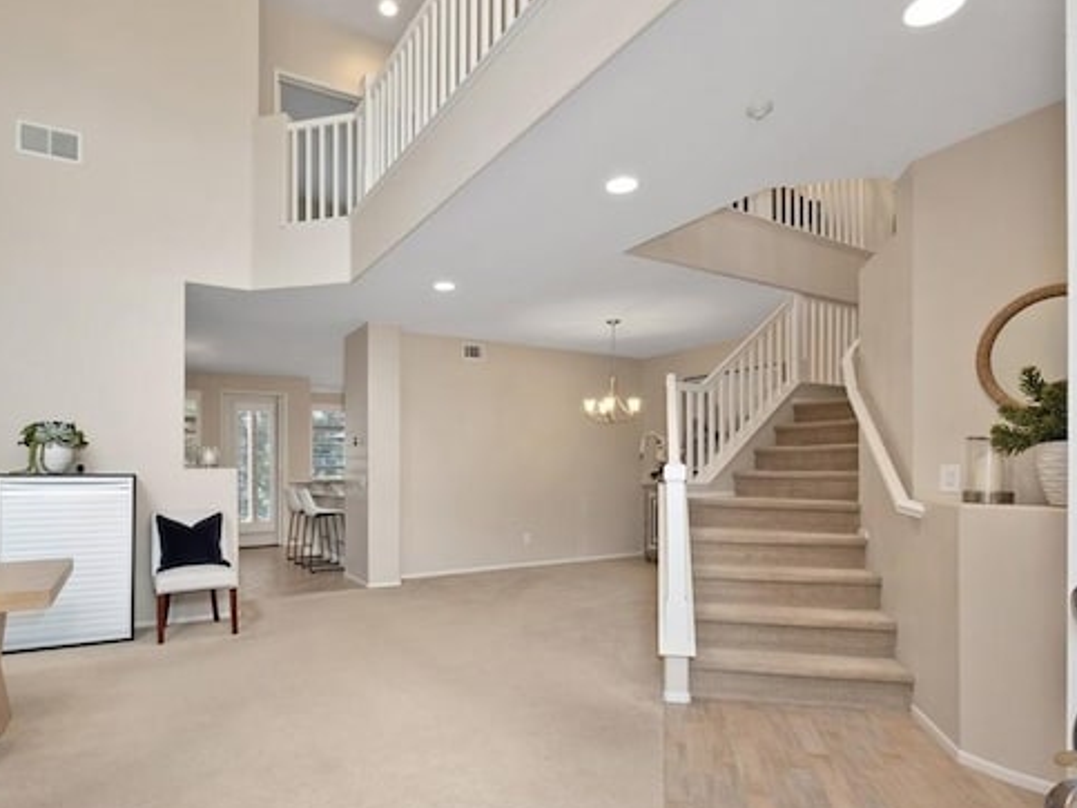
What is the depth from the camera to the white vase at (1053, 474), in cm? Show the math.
Opposite edges: (1051, 441), (1051, 506)
Physical size across the line of sight ≈ 22.6 cm
Size in pixels = 506 - 441 = 65 px
Focal length ≈ 640 px
Distance from the camera = focal length · physical size / size in pixels = 640 · 22.6 / 65 = 222.5 cm
